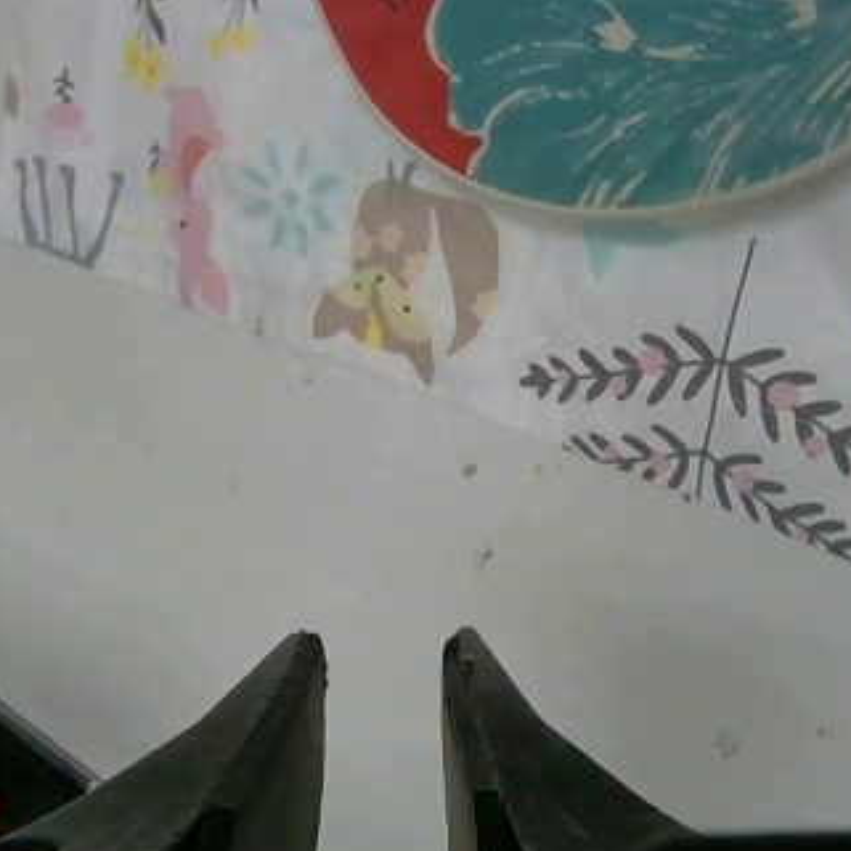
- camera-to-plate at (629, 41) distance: 25.1 cm
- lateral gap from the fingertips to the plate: right: 5.7 cm
